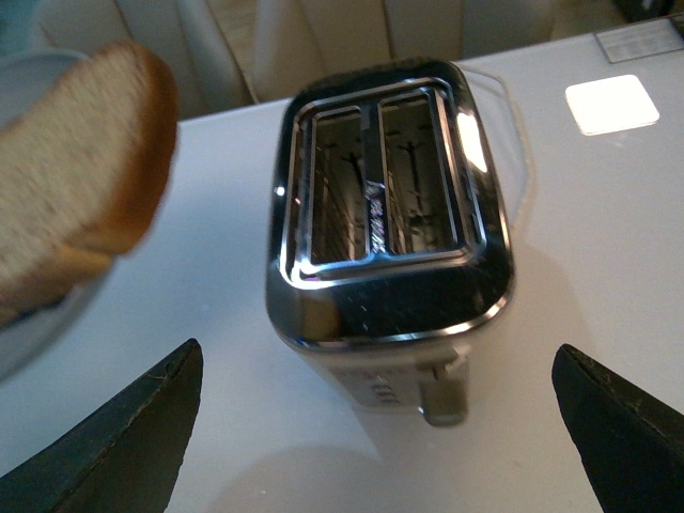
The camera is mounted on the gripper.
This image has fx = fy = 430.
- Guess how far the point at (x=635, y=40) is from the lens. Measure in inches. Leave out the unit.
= 22.0
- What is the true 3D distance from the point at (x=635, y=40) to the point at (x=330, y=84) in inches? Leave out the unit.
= 18.6
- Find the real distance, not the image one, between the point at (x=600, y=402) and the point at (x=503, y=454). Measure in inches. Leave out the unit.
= 12.2
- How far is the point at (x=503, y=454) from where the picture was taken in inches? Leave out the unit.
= 13.8
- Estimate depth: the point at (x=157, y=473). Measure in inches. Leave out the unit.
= 3.2
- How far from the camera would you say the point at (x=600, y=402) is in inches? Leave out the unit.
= 3.3
